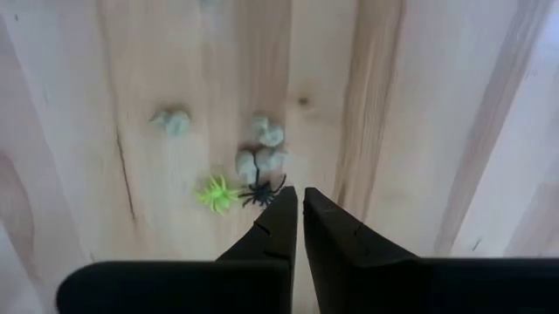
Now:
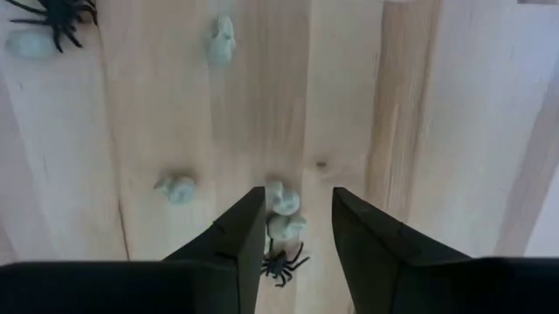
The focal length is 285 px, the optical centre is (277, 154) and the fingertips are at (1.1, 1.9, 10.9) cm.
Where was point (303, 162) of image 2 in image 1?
[287, 99]
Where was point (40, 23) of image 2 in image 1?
out of view
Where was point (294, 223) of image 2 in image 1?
[278, 153]
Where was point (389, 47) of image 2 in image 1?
out of view
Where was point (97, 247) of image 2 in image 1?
[98, 179]
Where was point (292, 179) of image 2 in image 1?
[277, 115]
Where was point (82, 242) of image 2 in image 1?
[85, 175]
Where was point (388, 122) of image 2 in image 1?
[364, 65]
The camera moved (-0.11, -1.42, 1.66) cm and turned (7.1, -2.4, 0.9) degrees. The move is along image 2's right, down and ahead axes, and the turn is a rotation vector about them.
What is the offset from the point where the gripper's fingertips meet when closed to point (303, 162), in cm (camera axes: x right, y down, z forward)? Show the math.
In image 1: (287, 99)
Lens distortion: small
Without the rotation = (287, 99) rotated by (-7.1, 2.4, -0.9) degrees = (298, 135)
Disparity in y = 135 - 162 = -27 px
Pixels from centre = 135 - 154 = -19 px
Depth = (focal length · move down - pixels from centre · move ahead) / disparity = (285 · (-1.42) - (-19) · 1.66) / (-27) = (-404.7 - (-31.54)) / (-27) = -373.16 / (-27) = 13.8 cm
Right of the camera = (x - centre x) · depth / focal length = (303 - 277) · 13.8 / 285 = 1.3 cm
Down from the camera = (y - centre y) · depth / focal length = (162 - 154) · 13.8 / 285 = 0.4 cm
From the fingertips = (right, down, depth) - fingertips = (1.3, 0.4, 13.8) - (1.1, 1.9, 10.9) = (0.2, -1.5, 2.9) cm
If I closed now, would that point be between the fingertips? no
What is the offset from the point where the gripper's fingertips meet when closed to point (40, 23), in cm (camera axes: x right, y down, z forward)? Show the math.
In image 1: out of view, so can't triangulate
Depth ≈ 11.3 cm
Right of the camera = (x - centre x) · depth / focal length = (40 - 277) · 11.3 / 285 = -9.4 cm
Down from the camera = (y - centre y) · depth / focal length = (23 - 154) · 11.3 / 285 = -5.2 cm
From the fingertips = (right, down, depth) - fingertips = (-9.4, -5.2, 11.3) - (1.1, 1.9, 10.9) = (-10.5, -7.1, 0.4) cm
If I closed now, would that point be between the fingertips? no
